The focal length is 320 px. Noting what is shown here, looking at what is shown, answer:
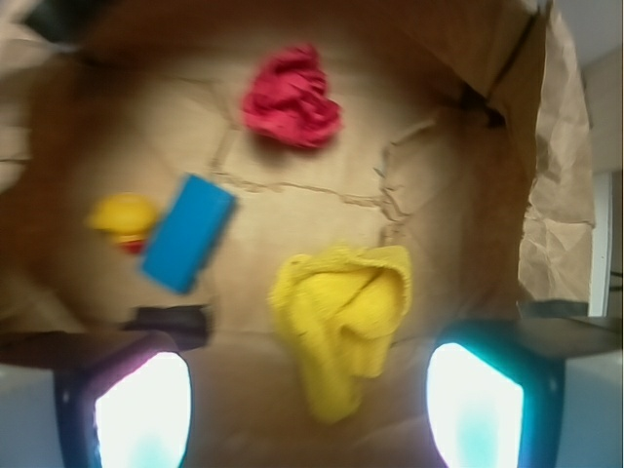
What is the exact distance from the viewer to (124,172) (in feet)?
0.635

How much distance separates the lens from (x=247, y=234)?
19.9cm

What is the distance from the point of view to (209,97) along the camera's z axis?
0.200 m

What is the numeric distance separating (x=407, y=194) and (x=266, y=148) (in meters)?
0.094

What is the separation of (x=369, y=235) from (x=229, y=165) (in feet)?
0.322

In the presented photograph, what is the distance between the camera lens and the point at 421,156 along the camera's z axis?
8.02 inches

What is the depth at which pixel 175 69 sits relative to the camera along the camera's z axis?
196 mm

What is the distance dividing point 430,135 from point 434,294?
0.102 meters

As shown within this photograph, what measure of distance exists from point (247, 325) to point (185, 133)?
0.412 ft

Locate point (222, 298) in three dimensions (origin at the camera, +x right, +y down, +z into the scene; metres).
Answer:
(-0.045, 0.037, 0.197)

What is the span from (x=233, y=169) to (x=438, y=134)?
0.434 feet

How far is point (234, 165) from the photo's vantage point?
0.200m

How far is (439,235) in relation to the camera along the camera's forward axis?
0.202m

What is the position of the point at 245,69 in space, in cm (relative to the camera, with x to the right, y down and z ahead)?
(-3.2, -10.6, 19.9)

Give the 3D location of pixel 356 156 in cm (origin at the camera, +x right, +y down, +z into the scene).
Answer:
(3.8, -5.3, 20.5)

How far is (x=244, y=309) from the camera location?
0.198 m

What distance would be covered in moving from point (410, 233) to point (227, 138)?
130 millimetres

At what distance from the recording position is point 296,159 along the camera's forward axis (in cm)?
20.3
